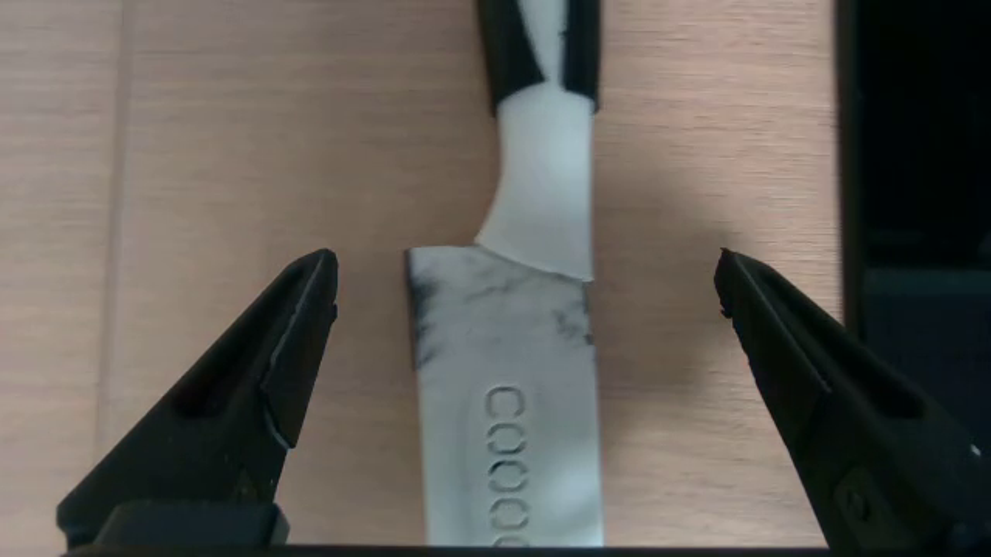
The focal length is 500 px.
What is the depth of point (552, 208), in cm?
15.0
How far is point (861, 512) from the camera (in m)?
0.079
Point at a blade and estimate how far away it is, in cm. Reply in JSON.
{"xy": [500, 311], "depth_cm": 14.7}
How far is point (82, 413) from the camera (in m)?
0.157
